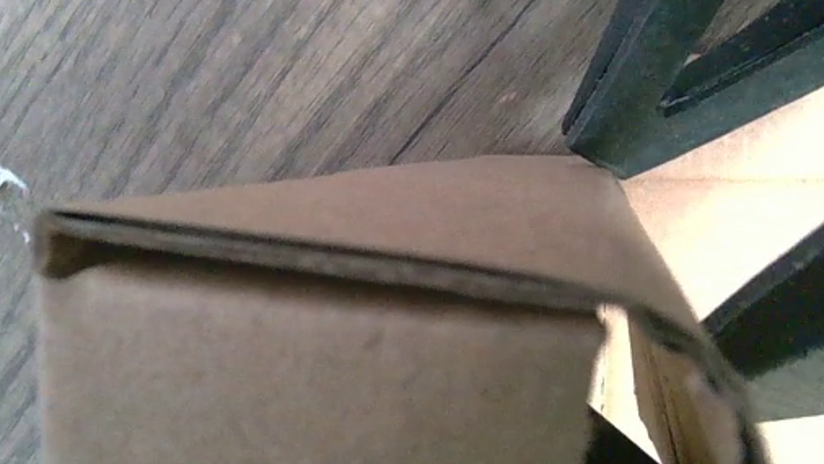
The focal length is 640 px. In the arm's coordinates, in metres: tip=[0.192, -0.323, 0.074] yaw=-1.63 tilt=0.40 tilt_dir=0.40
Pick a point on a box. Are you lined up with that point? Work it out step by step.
Box: at (316, 383)
Where the gripper would land: (466, 322)
Gap right in the picture: about 0.002 m
Gap up in the picture: about 0.024 m (as if seen from straight overhead; perspective puts the point's pixel below the landing spot)
Picture right, in the arm's axes = (cos(yaw), sin(yaw)) = (cos(-1.63), sin(-1.63)) = (-0.059, -0.998)
Picture up, in the arm's axes = (-sin(yaw), cos(yaw)) = (0.998, -0.059)
Move = gap right * picture right + gap up * picture up = 0.002 * (-0.059, -0.998) + 0.024 * (0.998, -0.059) = (0.024, -0.003) m
Goal = tip + move = (0.192, -0.323) + (0.024, -0.003) = (0.216, -0.326) m
Distance to move = sqrt(0.024^2 + (-0.003)^2) = 0.024 m
Lined up (within 0.02 m)? 0.024 >= 0.02, so no
